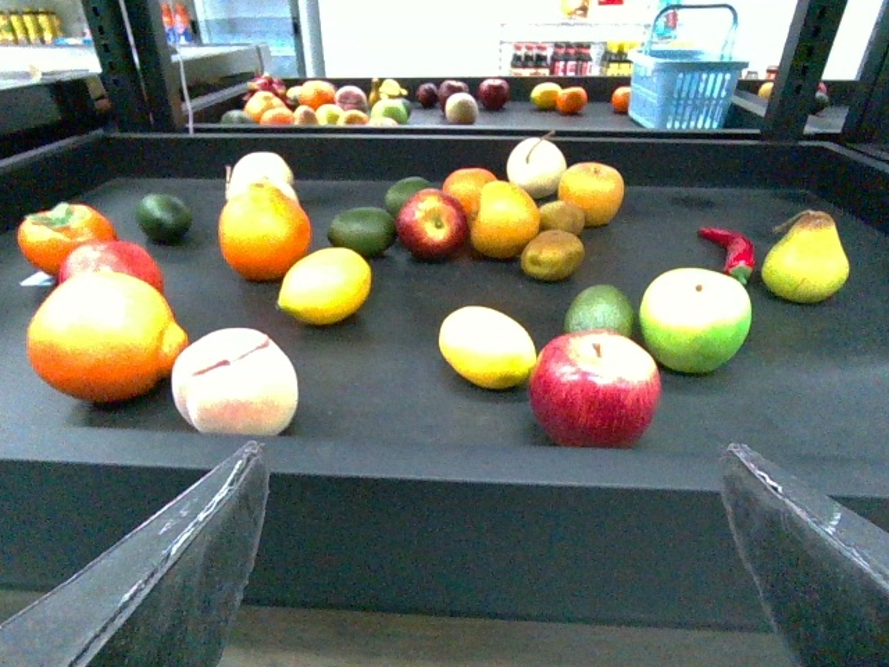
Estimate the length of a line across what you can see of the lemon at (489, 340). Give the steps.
Physical size: about 6.2 cm
Edges: (469, 381), (504, 312)
Apparent size = sqrt((504 - 469)^2 + (381 - 312)^2) = 77 px
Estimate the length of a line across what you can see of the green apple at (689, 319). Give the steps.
Physical size: about 8.5 cm
Edges: (639, 307), (748, 334)
Apparent size = sqrt((748 - 639)^2 + (334 - 307)^2) = 112 px
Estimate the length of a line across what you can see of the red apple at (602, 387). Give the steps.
Physical size: about 8.2 cm
Edges: (528, 385), (660, 390)
Apparent size = sqrt((660 - 528)^2 + (390 - 385)^2) = 132 px
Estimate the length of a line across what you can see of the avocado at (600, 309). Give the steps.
Physical size: about 5.3 cm
Edges: (569, 306), (632, 312)
Apparent size = sqrt((632 - 569)^2 + (312 - 306)^2) = 63 px
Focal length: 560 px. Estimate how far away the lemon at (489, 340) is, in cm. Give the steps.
Depth = focal length * physical size / apparent size = 560 * 6.2 / 77 = 45.1 cm
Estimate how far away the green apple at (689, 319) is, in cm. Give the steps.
Depth = focal length * physical size / apparent size = 560 * 8.5 / 112 = 42.5 cm
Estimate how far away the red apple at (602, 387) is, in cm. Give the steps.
Depth = focal length * physical size / apparent size = 560 * 8.2 / 132 = 34.8 cm
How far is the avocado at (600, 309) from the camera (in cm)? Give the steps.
Depth = focal length * physical size / apparent size = 560 * 5.3 / 63 = 47.1 cm
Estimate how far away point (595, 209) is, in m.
0.728
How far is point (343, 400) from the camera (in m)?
0.420
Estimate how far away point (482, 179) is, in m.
0.691
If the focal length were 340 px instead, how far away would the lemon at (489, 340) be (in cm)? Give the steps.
Depth = focal length * physical size / apparent size = 340 * 6.2 / 77 = 27.4 cm
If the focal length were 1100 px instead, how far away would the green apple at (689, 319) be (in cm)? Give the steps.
Depth = focal length * physical size / apparent size = 1100 * 8.5 / 112 = 83.5 cm
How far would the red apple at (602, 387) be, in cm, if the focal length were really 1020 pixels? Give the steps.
Depth = focal length * physical size / apparent size = 1020 * 8.2 / 132 = 63.4 cm
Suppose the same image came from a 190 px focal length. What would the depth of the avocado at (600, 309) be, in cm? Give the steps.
Depth = focal length * physical size / apparent size = 190 * 5.3 / 63 = 16.0 cm
